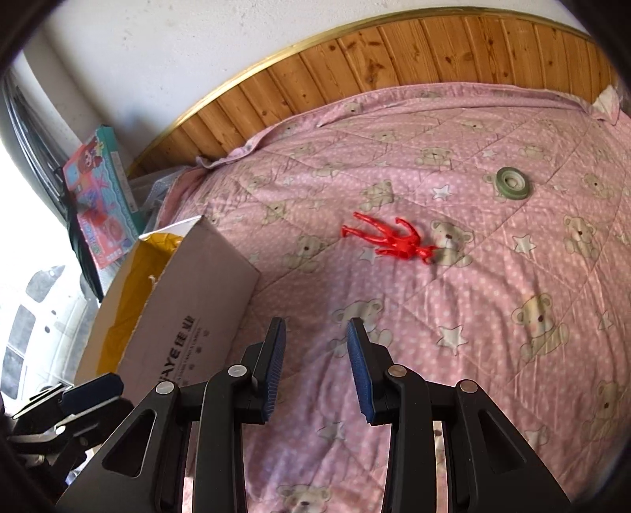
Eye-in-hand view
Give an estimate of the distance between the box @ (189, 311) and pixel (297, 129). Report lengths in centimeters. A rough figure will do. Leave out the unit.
51
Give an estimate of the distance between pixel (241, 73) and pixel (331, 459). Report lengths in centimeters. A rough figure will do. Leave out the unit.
73
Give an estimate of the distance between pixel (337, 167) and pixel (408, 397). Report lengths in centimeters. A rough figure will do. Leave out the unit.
40
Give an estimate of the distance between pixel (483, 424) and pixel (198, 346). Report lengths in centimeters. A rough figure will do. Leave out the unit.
26
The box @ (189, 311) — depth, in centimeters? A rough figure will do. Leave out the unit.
23
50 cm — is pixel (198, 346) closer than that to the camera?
Yes
